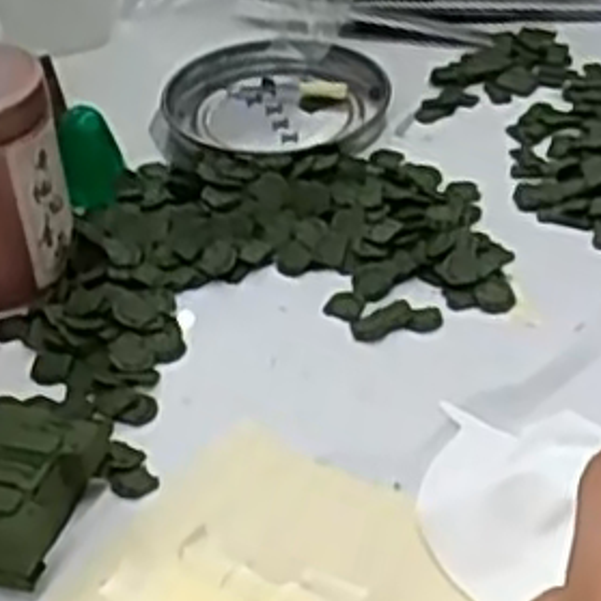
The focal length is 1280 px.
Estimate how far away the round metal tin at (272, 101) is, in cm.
45.7
